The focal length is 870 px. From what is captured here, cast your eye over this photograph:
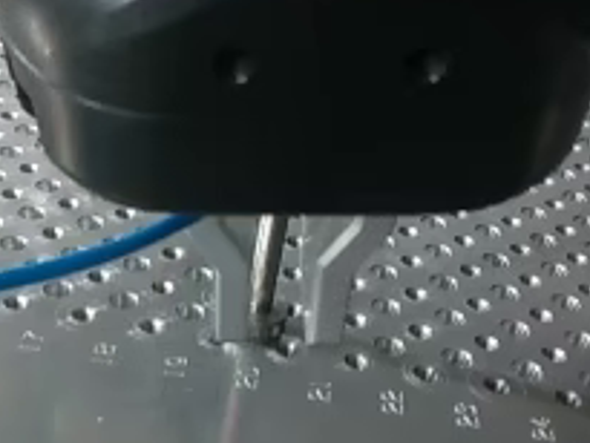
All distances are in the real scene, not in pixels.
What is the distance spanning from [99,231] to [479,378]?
128mm

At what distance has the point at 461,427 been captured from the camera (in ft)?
0.767

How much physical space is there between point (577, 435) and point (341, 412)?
6.4cm

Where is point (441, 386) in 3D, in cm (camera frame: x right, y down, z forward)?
(4.1, 4.6, 24.7)

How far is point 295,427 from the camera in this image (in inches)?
8.74

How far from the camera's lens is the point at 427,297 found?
285 mm

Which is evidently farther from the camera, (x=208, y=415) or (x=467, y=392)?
(x=467, y=392)

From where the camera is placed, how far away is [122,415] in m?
0.214

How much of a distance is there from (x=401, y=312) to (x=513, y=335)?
0.036 m

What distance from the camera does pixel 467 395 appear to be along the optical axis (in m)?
0.246

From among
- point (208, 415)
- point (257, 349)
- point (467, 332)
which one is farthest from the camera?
point (467, 332)

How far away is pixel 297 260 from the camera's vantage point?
292 mm

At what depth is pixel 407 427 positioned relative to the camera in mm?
230

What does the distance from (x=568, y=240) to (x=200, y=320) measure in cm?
15.3

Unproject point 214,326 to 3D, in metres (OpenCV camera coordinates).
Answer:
(-0.023, 0.030, 0.245)

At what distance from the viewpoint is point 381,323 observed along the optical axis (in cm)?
26.7

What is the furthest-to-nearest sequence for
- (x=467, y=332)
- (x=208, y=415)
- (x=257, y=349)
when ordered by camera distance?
(x=467, y=332), (x=257, y=349), (x=208, y=415)

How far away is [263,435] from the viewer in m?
0.217

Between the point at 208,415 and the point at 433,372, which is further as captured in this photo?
the point at 433,372

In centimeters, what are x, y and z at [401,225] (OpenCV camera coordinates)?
(3.8, 0.2, 32.3)

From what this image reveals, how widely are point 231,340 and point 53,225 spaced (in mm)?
79

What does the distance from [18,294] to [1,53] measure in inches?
7.50

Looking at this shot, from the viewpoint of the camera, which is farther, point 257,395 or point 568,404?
point 568,404
